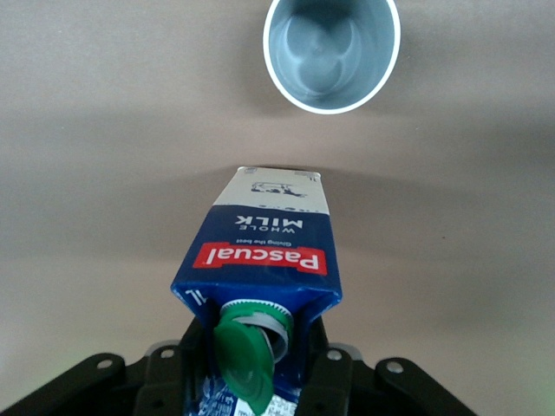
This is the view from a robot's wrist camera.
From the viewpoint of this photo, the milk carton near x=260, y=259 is 14.0 centimeters away.
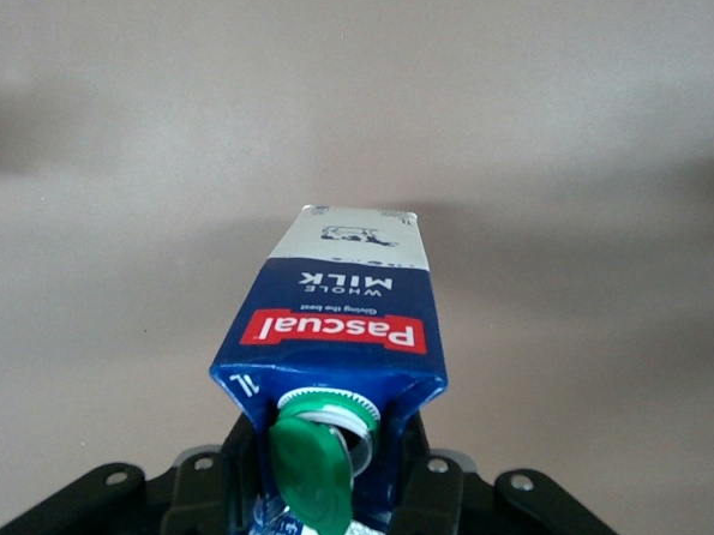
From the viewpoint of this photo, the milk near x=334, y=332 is 14.1 centimeters away.
